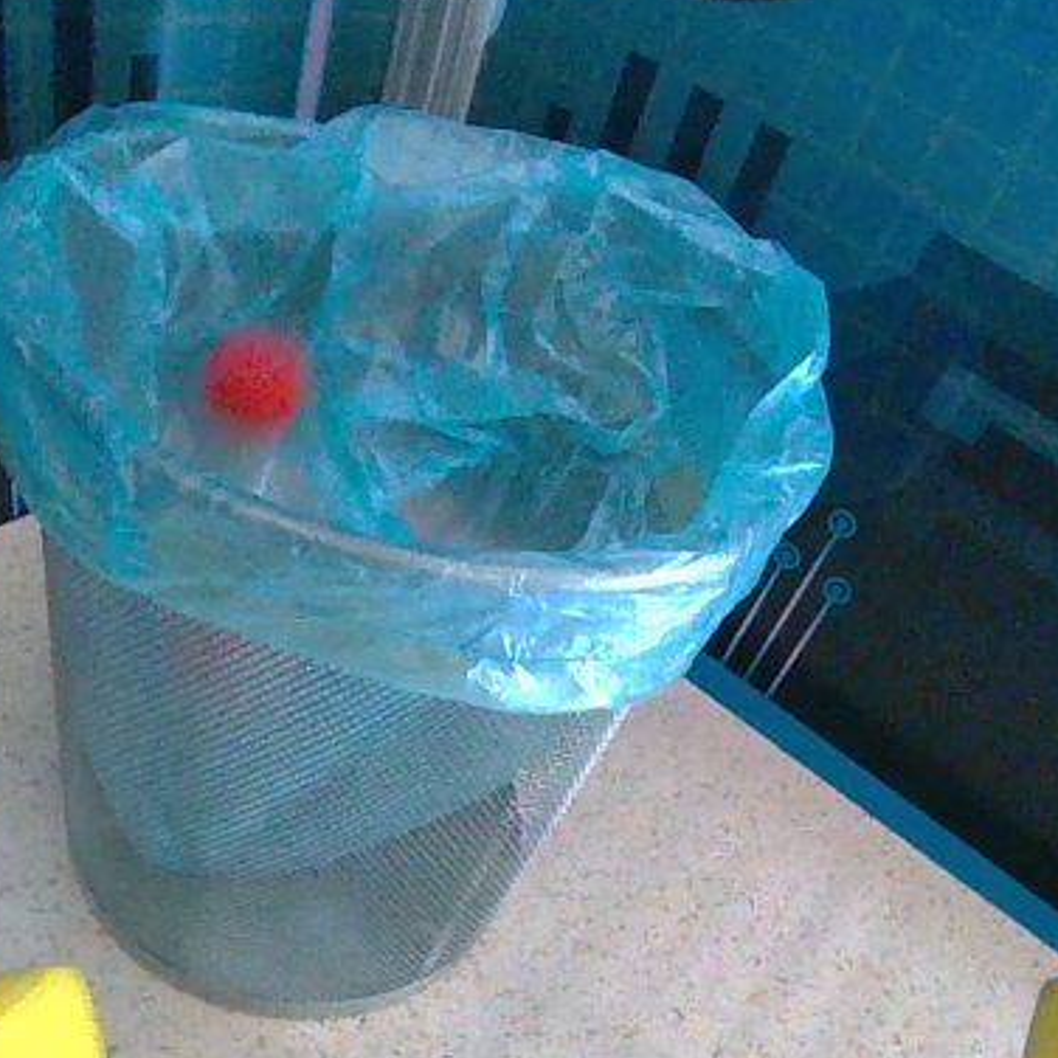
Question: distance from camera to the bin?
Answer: 34.7 centimeters

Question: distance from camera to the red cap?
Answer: 40.5 centimeters

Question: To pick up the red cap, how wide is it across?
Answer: 3.9 centimeters

